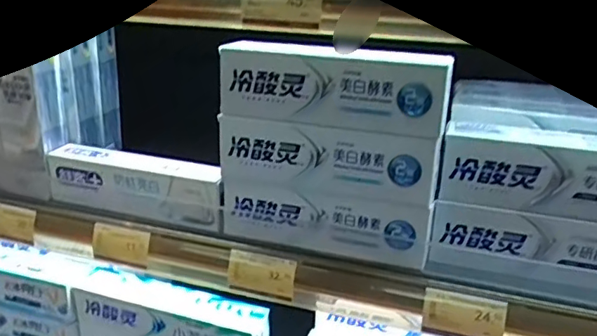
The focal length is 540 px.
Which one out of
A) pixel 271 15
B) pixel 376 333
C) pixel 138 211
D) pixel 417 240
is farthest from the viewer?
pixel 376 333

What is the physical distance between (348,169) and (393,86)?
0.271 feet

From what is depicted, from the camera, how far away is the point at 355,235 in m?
0.484

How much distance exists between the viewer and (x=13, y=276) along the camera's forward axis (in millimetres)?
653

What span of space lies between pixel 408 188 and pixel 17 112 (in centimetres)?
40.9

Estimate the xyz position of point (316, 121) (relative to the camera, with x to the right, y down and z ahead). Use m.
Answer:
(0.015, -0.039, 0.456)

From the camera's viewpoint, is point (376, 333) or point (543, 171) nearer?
point (543, 171)

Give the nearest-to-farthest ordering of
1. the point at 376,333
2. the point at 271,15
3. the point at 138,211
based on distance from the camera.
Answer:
the point at 271,15 < the point at 138,211 < the point at 376,333

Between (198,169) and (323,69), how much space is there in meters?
0.174

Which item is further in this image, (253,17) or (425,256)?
(425,256)

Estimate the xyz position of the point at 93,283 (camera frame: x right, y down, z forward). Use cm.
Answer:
(-24.2, 13.6, 64.1)

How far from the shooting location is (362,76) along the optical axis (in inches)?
17.00

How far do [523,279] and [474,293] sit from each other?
0.043 meters

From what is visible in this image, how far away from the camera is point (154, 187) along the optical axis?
1.781ft

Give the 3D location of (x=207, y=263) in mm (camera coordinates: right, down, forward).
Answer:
(-89, 93, 532)

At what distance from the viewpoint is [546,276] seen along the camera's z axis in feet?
1.502

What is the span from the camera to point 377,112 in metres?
0.435

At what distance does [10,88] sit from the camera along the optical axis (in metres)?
0.564

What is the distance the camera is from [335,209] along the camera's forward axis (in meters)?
0.483

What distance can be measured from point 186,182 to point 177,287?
16.0cm

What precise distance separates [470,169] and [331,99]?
129 mm

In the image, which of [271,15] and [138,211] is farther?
[138,211]

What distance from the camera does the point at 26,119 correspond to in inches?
22.30
